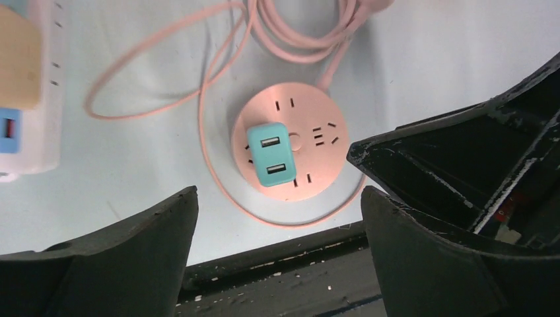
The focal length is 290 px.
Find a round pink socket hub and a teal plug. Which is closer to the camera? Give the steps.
Round pink socket hub: at (292, 104), depth: about 23.6 cm
Teal plug: at (267, 135), depth: about 19.3 cm
Compare the depths: 19.3 < 23.6
Closer: teal plug
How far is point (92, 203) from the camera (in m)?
0.234
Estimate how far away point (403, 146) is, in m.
0.153
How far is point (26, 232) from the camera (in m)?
0.225
